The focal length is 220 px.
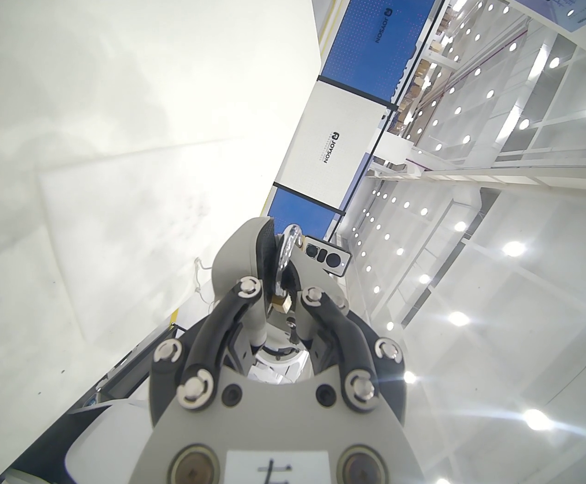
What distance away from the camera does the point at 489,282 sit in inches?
243.66

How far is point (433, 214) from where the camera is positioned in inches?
365.55

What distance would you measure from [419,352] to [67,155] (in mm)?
9425

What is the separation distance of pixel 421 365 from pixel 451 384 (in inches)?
43.94

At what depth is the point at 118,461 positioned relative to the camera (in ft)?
1.08

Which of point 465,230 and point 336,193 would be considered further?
point 465,230

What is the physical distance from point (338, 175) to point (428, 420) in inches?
305.29

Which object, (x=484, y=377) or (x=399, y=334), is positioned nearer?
(x=484, y=377)

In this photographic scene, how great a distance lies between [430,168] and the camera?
952.2 cm

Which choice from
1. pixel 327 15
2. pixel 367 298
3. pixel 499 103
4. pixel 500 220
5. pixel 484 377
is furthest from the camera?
pixel 367 298

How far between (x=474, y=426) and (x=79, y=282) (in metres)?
8.21

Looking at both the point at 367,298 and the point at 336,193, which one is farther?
the point at 367,298

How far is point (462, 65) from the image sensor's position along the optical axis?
31.019ft

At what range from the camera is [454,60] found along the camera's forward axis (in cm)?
990.1

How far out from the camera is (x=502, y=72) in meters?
7.48

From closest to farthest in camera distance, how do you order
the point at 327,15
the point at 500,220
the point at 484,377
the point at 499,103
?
the point at 327,15, the point at 484,377, the point at 500,220, the point at 499,103

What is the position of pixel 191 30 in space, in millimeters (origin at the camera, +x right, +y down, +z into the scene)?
(-82, -171, 165)

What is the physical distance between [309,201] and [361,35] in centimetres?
192.4

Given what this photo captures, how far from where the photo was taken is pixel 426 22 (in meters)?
2.13

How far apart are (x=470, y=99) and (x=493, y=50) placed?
1915 millimetres

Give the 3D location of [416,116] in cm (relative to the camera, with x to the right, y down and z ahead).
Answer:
(663.2, -669.8, 1172.3)

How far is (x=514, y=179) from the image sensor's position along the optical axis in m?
5.81

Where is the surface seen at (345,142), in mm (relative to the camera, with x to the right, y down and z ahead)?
(642, -1225, 2716)
